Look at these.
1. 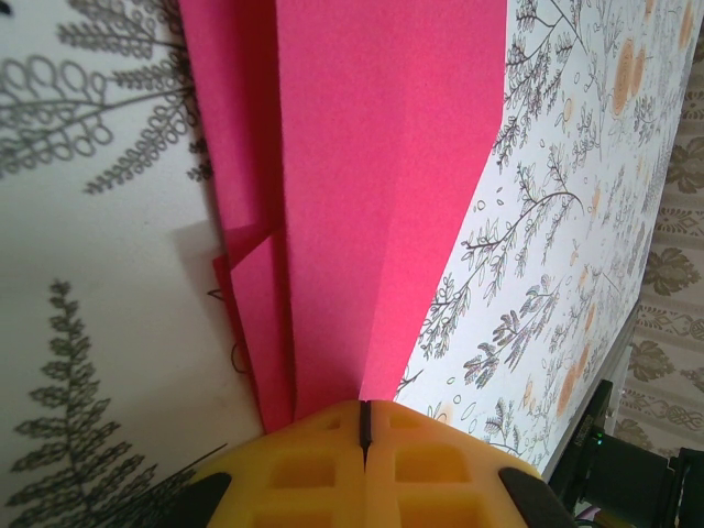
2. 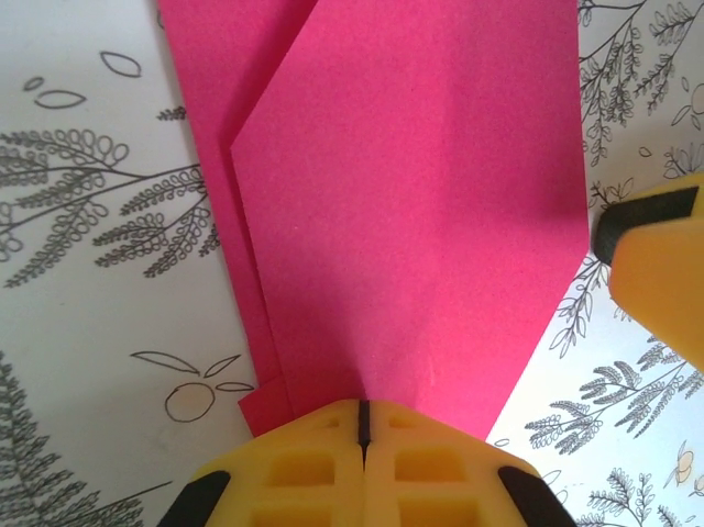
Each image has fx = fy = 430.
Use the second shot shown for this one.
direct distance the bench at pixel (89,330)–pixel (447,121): 7.8 centimetres.
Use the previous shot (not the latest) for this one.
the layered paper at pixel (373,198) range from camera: 7.9 centimetres.
